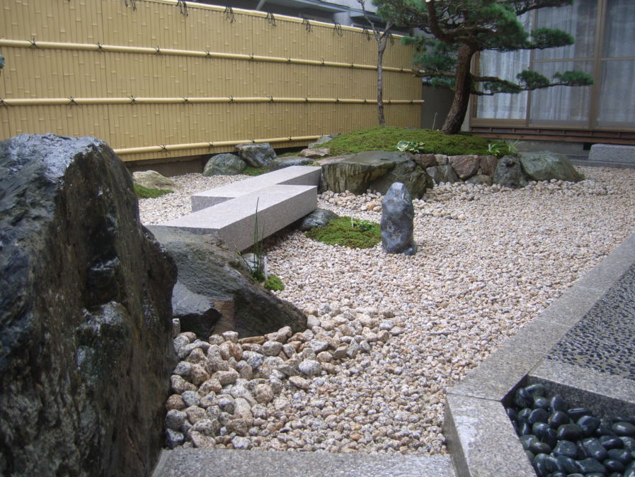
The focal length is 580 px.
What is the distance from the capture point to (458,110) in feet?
30.6

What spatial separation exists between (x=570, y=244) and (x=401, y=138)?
3.79 m

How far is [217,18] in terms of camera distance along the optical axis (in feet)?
27.8

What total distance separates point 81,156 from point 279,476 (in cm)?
115

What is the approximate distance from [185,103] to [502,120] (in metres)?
7.26

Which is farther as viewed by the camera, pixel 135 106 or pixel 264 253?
pixel 135 106

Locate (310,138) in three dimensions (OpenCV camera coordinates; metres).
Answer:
(-0.13, -1.76, 10.25)

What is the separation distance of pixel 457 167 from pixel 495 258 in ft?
11.3

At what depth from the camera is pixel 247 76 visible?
9.02 m

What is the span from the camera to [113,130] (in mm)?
7489

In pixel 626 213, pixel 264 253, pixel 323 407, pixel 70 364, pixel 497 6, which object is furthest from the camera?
pixel 497 6

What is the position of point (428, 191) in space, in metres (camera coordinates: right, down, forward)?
(1.46, -0.63, 7.70)

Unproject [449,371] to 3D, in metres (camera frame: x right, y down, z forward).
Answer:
(0.66, 0.66, 2.91)

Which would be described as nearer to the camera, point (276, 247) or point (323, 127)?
point (276, 247)

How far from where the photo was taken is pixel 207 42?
8396 mm

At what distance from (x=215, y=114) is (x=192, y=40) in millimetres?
1092

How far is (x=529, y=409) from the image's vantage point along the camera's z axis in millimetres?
2278

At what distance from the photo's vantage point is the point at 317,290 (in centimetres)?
420

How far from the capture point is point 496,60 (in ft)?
41.2

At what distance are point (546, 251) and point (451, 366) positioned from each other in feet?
8.48

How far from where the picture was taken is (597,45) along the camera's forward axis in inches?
445

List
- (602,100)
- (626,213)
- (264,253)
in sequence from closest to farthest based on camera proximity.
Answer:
1. (264,253)
2. (626,213)
3. (602,100)
